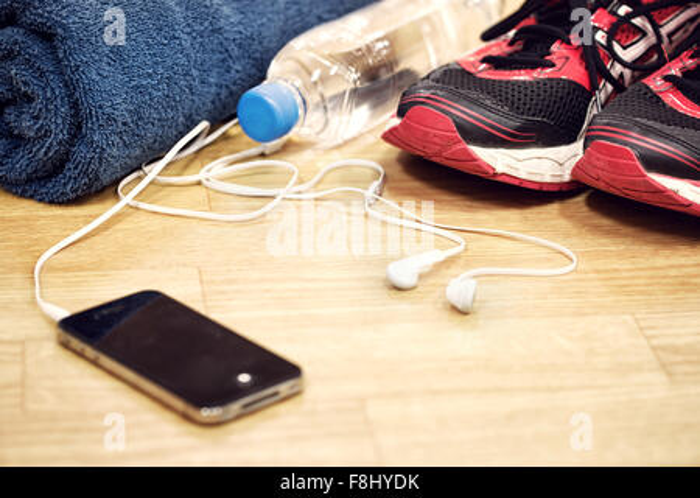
**Question:** Can you tell how far the white earphone cable at (277, 195) is from the camera?
**Answer:** I'd say 63 centimeters.

**Question:** Quick one: the black smartphone at (181, 357) or the blue cap of bottle at (268, 111), which is farther out from the camera?
**Answer:** The blue cap of bottle is further away.

**Question:** Which one is farther, camera-wise: point (413, 419) or point (305, 245)?
**Answer:** I'd go with point (305, 245).

**Question:** Checking: how far is point (436, 218) from my camera right now?
**Answer:** Maybe 61 centimeters.

**Question:** The shoe sole at (483, 161) — depth?
**Answer:** Around 61 centimeters.

**Question:** Distance from the blue cap of bottle at (268, 111) to the white earphone cable at (277, 195)?
**Answer:** ~4 centimeters

